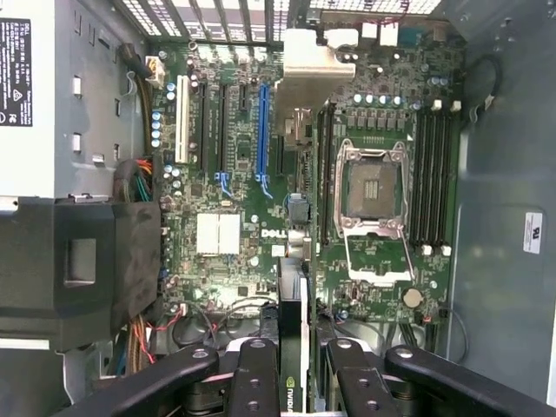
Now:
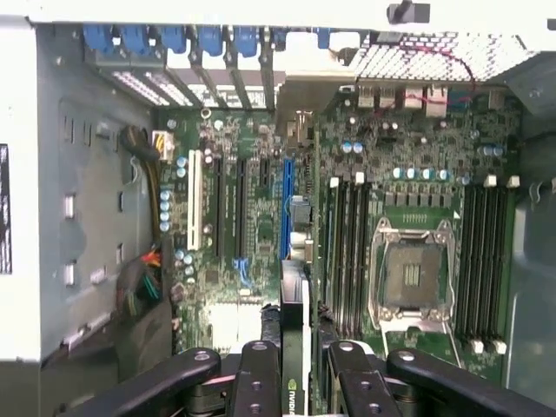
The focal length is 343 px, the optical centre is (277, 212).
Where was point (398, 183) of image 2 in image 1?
[359, 109]
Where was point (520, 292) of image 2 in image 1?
[464, 203]
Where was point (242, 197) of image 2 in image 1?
[224, 119]
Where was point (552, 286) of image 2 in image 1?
[484, 188]
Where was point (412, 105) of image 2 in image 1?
[368, 36]
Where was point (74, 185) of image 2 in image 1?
[80, 71]
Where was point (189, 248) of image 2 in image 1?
[177, 160]
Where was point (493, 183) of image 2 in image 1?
[439, 106]
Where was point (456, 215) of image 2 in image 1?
[409, 138]
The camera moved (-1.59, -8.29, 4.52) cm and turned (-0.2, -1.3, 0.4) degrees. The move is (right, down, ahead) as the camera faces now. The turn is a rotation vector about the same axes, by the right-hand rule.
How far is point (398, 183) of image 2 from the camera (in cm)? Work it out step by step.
In image 1: (359, 109)
Lens distortion: small
Corrected for the turn = (359, 109) rotated by (0.2, 1.3, -0.4) degrees = (367, 107)
Parallax in y = 107 - 183 = -76 px
Pixels from centre = 107 - 212 = -105 px
Depth = (focal length · move down - pixels from centre · move ahead) / parallax = (343 · (-8.29) - (-105) · 4.52) / (-76) = (-2843.47 - (-474.6)) / (-76) = -2368.87 / (-76) = 31.2 cm
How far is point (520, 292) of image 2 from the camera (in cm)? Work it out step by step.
In image 1: (464, 203)
Lens distortion: small
Corrected for the turn = (464, 203) rotated by (0.2, 1.3, -0.4) degrees = (474, 200)
Parallax in y = 200 - 292 = -92 px
Pixels from centre = 200 - 212 = -12 px
Depth = (focal length · move down - pixels from centre · move ahead) / parallax = (343 · (-8.29) - (-12) · 4.52) / (-92) = (-2843.47 - (-54.24)) / (-92) = -2789.23 / (-92) = 30.3 cm
